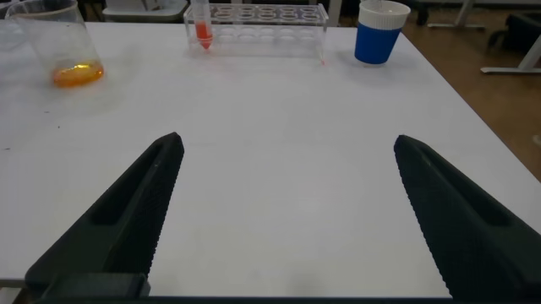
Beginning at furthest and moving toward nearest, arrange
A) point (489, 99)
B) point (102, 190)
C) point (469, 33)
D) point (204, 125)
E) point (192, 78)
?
point (469, 33) → point (489, 99) → point (192, 78) → point (204, 125) → point (102, 190)

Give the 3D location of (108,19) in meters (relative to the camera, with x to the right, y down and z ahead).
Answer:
(-1.167, -0.987, 1.981)

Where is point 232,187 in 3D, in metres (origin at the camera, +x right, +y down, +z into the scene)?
(-0.039, 0.034, 0.291)

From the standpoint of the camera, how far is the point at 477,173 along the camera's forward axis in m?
0.31

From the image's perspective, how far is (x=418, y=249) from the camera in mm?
244

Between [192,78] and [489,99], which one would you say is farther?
[489,99]

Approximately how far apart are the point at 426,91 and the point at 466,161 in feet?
0.51

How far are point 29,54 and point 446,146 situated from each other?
0.71 m

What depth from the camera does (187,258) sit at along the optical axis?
9.23 inches

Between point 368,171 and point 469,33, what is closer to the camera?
point 368,171

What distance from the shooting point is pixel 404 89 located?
0.44 metres

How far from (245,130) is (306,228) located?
0.512 ft

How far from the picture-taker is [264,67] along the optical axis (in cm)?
48.0

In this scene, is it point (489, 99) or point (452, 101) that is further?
point (489, 99)

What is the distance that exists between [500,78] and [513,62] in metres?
0.37

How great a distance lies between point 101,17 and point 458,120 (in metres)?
3.31

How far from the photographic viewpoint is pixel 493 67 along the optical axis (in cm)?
209.5

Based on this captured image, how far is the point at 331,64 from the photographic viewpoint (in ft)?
1.62

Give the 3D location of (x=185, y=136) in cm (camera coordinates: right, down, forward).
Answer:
(-10.5, -2.3, 34.6)

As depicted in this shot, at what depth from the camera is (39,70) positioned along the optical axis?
46.1 centimetres

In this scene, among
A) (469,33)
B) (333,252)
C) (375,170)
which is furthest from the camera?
(469,33)

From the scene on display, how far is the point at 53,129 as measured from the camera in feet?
1.15

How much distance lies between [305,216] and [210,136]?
16.0 cm
